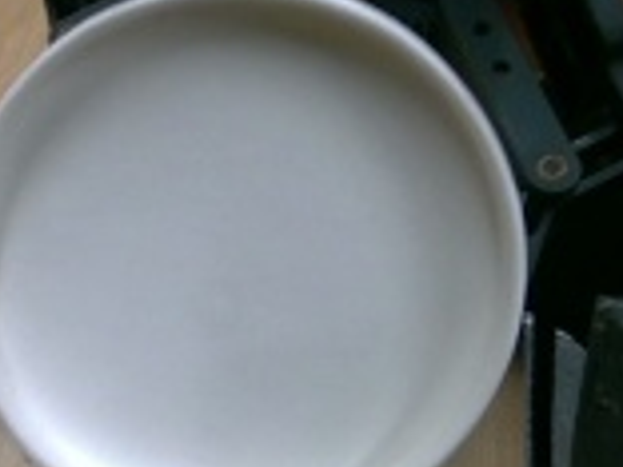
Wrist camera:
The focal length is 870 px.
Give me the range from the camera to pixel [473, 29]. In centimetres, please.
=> roughly 17.8 centimetres
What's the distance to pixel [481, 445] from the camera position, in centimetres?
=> roughly 30.4 centimetres
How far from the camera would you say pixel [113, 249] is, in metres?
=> roughly 0.122 metres
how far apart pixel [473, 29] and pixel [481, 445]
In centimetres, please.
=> roughly 16.9 centimetres
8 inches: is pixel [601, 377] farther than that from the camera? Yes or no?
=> no
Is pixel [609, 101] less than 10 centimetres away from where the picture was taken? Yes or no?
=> no
